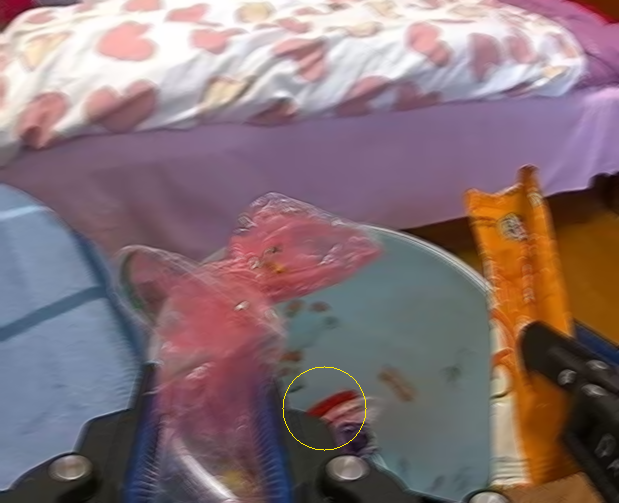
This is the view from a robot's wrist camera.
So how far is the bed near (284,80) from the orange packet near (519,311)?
Straight line: 64.7 cm.
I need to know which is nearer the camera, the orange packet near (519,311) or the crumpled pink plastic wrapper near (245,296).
The crumpled pink plastic wrapper is closer to the camera.
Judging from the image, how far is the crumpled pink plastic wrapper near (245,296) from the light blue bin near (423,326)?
roughly 25.3 cm
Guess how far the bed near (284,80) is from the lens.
About 75.0 cm.
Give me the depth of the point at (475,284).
Looks like 30.3 cm.
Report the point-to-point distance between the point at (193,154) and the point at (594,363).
Looks like 70.5 cm.
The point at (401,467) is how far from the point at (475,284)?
Roughly 18.0 cm in a straight line.
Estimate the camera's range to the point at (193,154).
Around 75.4 cm.
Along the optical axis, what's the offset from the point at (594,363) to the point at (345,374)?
It's 27.1 cm deeper.
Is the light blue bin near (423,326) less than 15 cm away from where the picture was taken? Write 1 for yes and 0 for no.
0
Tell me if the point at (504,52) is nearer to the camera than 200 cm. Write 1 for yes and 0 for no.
1
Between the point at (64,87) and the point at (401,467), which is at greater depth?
The point at (64,87) sits farther back.
